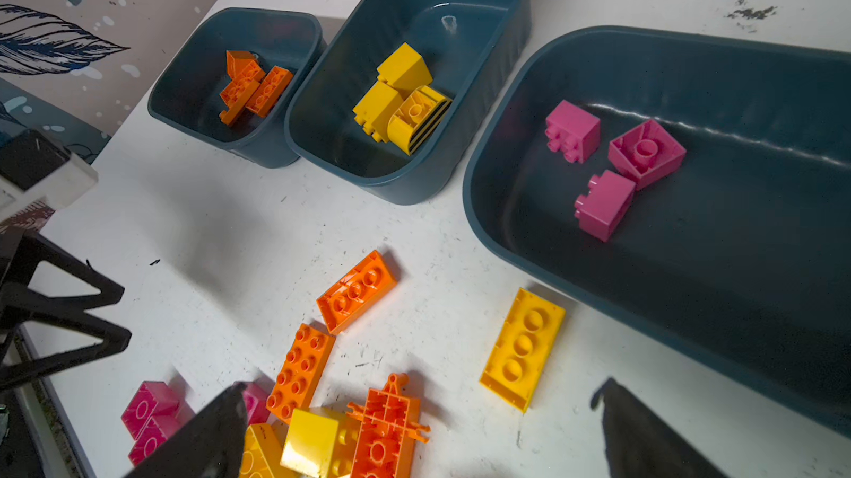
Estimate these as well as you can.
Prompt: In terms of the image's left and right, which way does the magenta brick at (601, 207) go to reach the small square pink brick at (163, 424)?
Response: left

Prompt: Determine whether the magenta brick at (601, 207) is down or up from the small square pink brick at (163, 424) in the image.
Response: up

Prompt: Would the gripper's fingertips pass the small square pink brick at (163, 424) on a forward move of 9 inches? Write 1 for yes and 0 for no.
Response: 1

